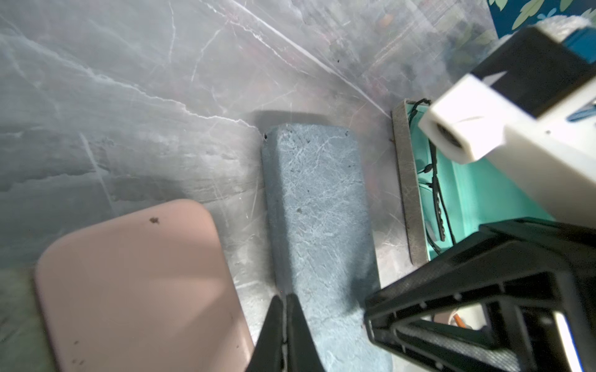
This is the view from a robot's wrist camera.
Of pixel (155,241) and pixel (412,14), the one with the larger depth is pixel (412,14).
The direct distance between pixel (291,170) and pixel (282,212) works out to 2.4 cm.
From the viewpoint of this photo, pixel (198,262) is 10.0 cm away.
The estimated depth of pixel (282,212) from the camera is 12.2 cm.
The actual distance between pixel (105,323) and pixel (412,14) is close to 41.8 cm.
Pixel (48,289) sits 7.8 cm from the camera.
Pixel (291,170) appears at a camera distance of 12.4 cm.
In the real scene, pixel (155,241) and pixel (48,289) are separated by 3.6 cm, point to point.
